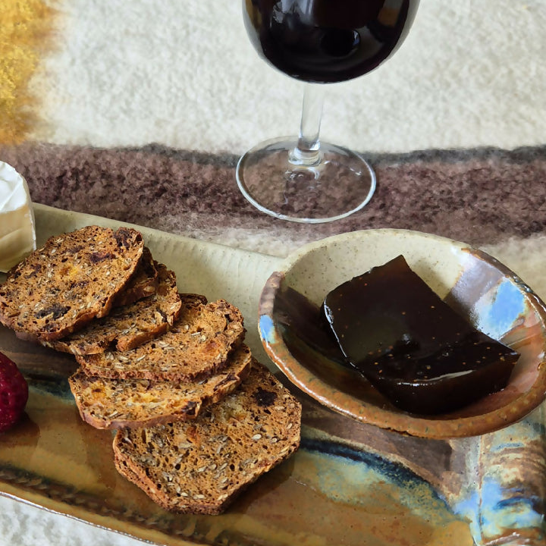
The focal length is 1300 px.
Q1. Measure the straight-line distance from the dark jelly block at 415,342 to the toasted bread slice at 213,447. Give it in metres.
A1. approximately 0.065 metres

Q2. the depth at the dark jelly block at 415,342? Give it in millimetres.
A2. approximately 373 millimetres

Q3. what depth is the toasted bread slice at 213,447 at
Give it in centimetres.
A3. approximately 37.0 centimetres

